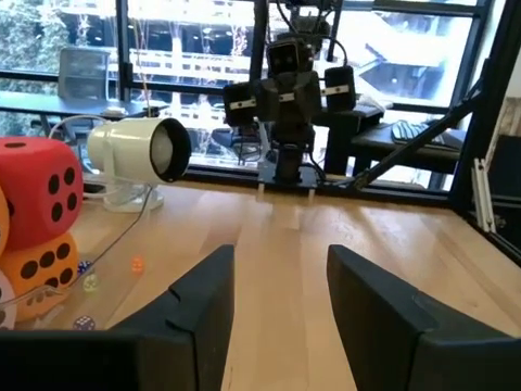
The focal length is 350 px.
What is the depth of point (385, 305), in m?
0.07
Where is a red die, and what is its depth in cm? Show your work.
Location: (33, 164)
Edge pixels: (3, 138), (60, 233)
Size in pixels = √((60 - 3)² + (233 - 138)²) = 111 px
Actual size ≈ 10.1 cm
Distance = focal length · actual size / size in pixels = 350 · 10.1 / 111 = 31.8 cm
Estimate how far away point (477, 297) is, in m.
0.41
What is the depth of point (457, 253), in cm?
50.3
